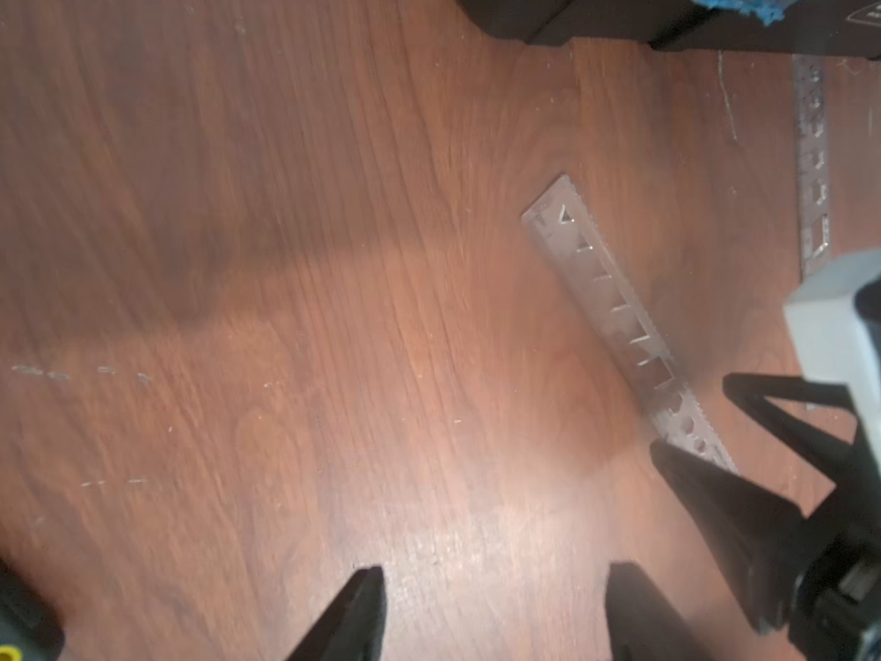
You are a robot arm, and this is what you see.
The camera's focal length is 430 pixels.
[request] Looking through the gripper camera, what's the vertical distance between the gripper's aim line and the yellow-handled screwdriver, in cm? Just the number. Positive means up.
[reply] -4.4
[request] Distance from the jaw tips to the yellow-handled screwdriver along the approach axis, in cm? Just the number.
[reply] 0.8
[request] Would the gripper have to move left or right to meet the yellow-handled screwdriver?
[reply] left
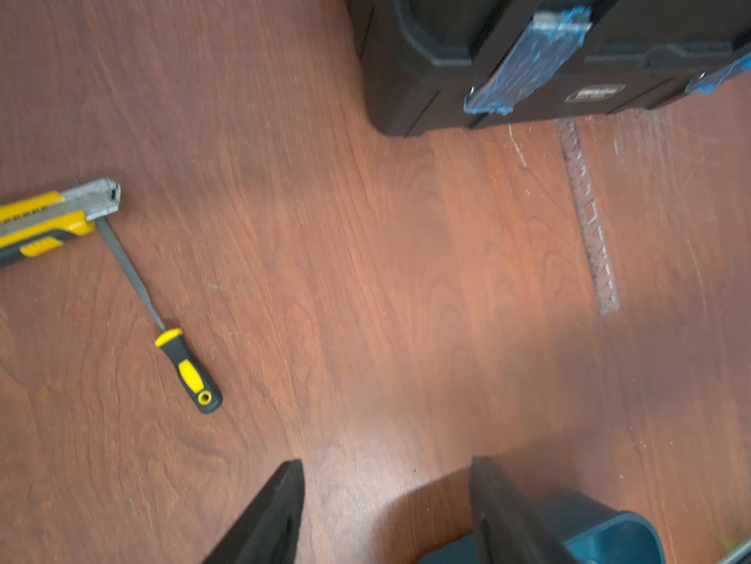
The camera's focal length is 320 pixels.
[request] Looking through the gripper camera, what's the vertical distance between the gripper's aim line and the black toolbox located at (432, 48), in cm? Just the number. Positive means up.
[reply] 12.0
[request] Distance from the jaw tips to the black toolbox along the approach axis, in cm? Just the number.
[reply] 15.8
[request] Would the gripper have to move left or right to meet the black toolbox?
[reply] right
